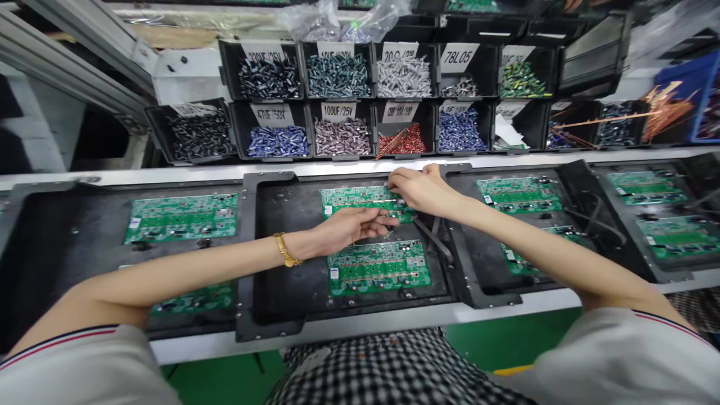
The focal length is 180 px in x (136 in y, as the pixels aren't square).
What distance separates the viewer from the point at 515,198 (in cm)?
34.7

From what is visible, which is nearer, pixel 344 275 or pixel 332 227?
pixel 332 227

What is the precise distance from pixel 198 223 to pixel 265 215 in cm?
11.0

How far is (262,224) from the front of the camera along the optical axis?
29.9cm

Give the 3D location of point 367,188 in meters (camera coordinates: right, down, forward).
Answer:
(0.019, -0.036, 0.327)

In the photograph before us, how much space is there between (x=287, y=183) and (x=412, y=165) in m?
0.24

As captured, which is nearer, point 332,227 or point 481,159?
point 332,227

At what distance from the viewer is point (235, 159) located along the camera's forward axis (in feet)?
1.07

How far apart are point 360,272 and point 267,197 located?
23.2 cm

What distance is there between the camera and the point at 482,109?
356mm

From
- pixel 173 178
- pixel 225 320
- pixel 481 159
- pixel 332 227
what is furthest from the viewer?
pixel 481 159

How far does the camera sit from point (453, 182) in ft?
1.15

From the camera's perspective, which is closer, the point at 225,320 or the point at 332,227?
the point at 332,227

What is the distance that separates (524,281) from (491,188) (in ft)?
0.72

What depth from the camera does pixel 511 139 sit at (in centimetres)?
38.1

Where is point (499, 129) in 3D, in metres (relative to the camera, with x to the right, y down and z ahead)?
(0.305, -0.210, 0.377)

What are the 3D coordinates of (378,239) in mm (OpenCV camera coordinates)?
(36, 82, 301)

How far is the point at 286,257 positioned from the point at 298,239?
0.03 metres

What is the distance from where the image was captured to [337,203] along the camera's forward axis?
1.028 ft

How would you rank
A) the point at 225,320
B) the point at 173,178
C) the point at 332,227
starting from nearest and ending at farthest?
1. the point at 332,227
2. the point at 225,320
3. the point at 173,178

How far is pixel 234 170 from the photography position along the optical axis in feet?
1.05

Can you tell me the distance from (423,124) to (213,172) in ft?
1.38

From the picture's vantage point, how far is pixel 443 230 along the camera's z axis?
28.9cm
